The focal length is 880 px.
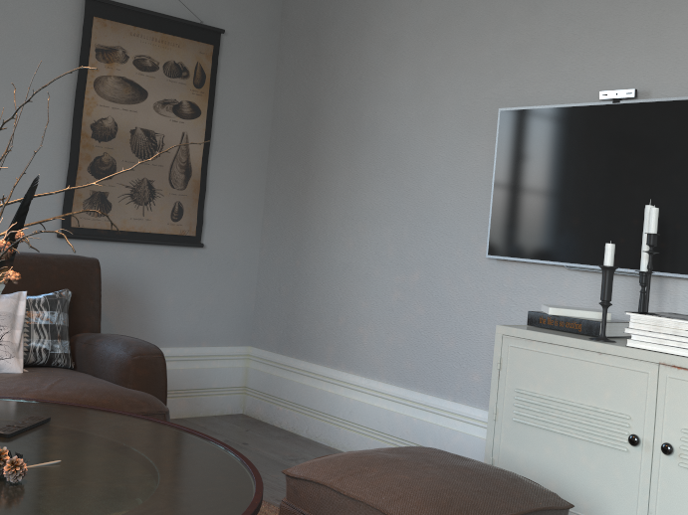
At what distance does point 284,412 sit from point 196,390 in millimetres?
471

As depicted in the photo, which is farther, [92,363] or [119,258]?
[119,258]

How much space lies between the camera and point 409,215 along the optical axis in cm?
398

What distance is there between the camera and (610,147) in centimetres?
320

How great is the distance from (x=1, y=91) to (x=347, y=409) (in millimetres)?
2124

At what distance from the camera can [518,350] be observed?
113 inches

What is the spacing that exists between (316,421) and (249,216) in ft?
3.80

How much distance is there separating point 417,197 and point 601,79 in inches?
39.2

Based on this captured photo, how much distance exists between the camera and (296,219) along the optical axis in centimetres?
458

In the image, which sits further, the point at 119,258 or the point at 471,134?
the point at 119,258

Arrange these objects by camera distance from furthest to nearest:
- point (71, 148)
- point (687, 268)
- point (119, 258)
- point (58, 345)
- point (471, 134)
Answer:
1. point (119, 258)
2. point (71, 148)
3. point (471, 134)
4. point (58, 345)
5. point (687, 268)

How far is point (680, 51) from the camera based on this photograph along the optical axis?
3060mm

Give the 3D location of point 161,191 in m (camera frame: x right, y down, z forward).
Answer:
(-0.90, -0.33, 4.33)

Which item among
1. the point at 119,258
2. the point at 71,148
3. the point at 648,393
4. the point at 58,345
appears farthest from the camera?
the point at 119,258

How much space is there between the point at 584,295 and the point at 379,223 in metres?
1.13

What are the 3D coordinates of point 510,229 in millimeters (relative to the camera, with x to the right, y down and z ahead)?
(654, -113, 3514)

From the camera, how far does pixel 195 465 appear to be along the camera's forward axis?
1.90 metres

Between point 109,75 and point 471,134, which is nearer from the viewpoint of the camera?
point 471,134

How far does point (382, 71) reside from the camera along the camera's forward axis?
415 centimetres

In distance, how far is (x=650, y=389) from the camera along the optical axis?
2.54 m

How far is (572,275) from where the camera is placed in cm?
334

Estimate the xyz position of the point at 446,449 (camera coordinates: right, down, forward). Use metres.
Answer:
(0.42, 0.79, 3.70)

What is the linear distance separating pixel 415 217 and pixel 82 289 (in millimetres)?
1472
